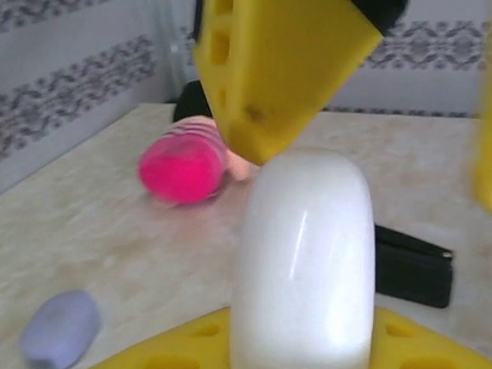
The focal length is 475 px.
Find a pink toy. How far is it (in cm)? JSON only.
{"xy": [184, 165], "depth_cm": 46.0}
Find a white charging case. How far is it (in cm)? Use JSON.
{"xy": [303, 257], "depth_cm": 6.4}
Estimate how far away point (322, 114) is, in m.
0.670
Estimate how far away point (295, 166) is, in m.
0.073
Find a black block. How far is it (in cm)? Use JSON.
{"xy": [412, 267], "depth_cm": 33.8}
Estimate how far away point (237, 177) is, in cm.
50.7
